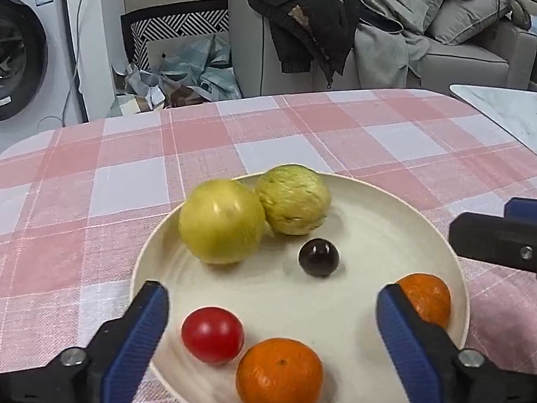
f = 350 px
[request] Someone named the side of the red tomato at pixel (211,333) that the wrinkled yellow-green fruit at pixel (294,200) is on and got it right. Which side did they name, right or left?
[reply] right
[request] If you rotated this photo by 180 degrees, would the orange mandarin at pixel (280,378) be the lower of the two, compared with the wrinkled yellow-green fruit at pixel (294,200)?
[reply] no
[request] Looking from the camera, where would a wedge on the smooth yellow fruit at pixel (220,219) stop it from drifting sideways into the dark grape at pixel (318,257), right or left?
[reply] right
[request] If the red tomato at pixel (211,333) is to end up where the dark grape at pixel (318,257) is now, must it go right or left in the camera view?
[reply] right
[request] Because of the cream plate at pixel (394,231), which side of the frame is the safe lane, right or left?
[reply] left
[request] Would rotating the camera to the left push the pink-and-white checked cloth at pixel (66,236) further from the centre of view?
[reply] no
